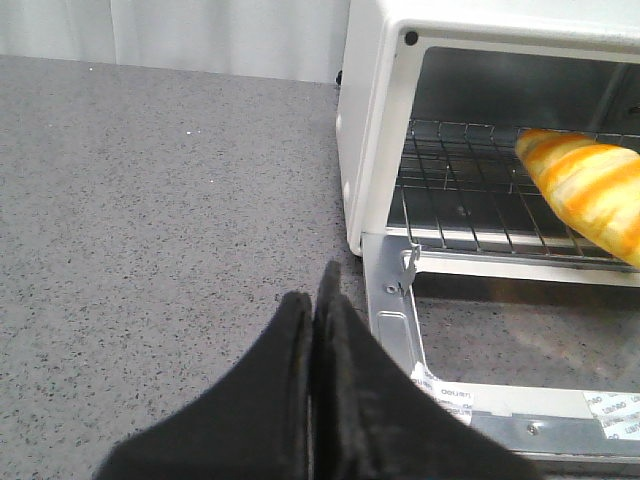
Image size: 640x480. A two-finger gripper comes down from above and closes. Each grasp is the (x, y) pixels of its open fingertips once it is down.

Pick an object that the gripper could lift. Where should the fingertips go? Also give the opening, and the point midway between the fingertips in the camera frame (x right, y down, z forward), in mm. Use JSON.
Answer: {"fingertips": [[383, 276], [431, 287]], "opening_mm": 32, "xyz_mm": [58, 43, 329]}

